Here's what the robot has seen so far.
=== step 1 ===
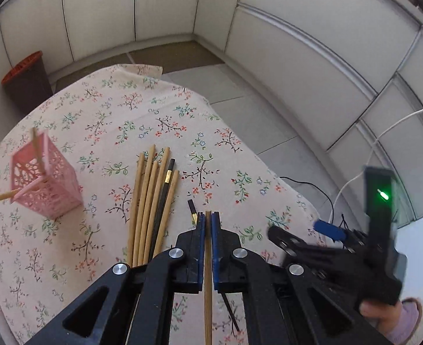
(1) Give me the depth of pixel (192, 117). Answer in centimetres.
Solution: 31.9
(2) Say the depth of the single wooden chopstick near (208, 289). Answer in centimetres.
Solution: 12.9
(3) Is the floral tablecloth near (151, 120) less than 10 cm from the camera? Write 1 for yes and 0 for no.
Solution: 0
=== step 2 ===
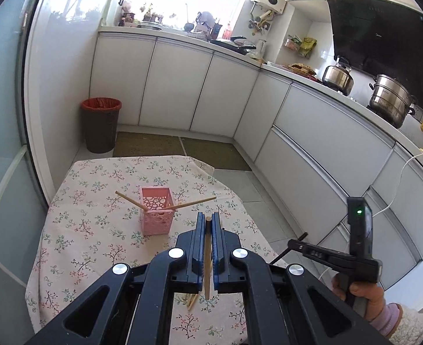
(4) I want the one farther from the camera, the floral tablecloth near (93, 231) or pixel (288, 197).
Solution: pixel (288, 197)
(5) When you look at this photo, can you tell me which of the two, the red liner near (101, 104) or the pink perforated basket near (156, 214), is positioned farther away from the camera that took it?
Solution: red liner
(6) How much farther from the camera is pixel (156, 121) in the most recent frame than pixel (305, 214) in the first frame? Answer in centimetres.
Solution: 98.4
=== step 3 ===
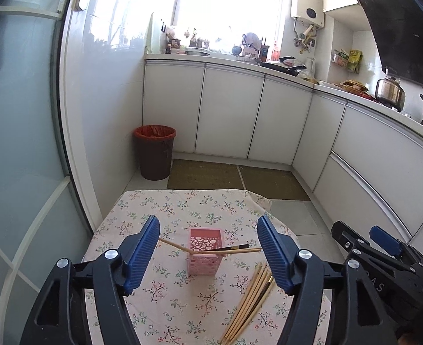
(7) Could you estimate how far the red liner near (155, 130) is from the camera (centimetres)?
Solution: 113.8
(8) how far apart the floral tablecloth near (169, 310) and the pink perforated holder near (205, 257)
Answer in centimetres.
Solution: 14.6
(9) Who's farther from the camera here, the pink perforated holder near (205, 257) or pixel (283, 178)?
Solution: pixel (283, 178)
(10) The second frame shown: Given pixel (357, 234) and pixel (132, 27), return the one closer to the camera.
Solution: pixel (357, 234)
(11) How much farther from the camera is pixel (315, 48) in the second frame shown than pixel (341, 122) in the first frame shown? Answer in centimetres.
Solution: 71.7
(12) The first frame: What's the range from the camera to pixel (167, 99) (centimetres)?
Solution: 33.5
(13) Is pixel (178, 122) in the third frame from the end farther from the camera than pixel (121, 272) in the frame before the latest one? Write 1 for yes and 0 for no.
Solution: 1
